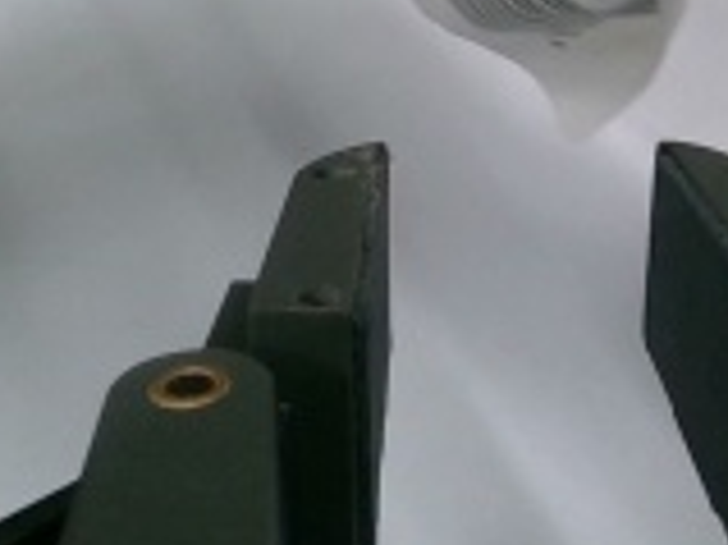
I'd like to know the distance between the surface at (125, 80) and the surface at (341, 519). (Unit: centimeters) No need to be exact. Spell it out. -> Twenty-three centimetres
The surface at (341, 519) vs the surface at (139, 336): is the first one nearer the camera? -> Yes
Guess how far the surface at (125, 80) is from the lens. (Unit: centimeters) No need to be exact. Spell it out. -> Twenty-eight centimetres
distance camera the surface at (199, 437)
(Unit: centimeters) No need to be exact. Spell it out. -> Seven centimetres
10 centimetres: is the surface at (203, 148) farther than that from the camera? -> Yes
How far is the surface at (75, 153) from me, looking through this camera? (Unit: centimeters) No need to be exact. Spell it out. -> Twenty-seven centimetres
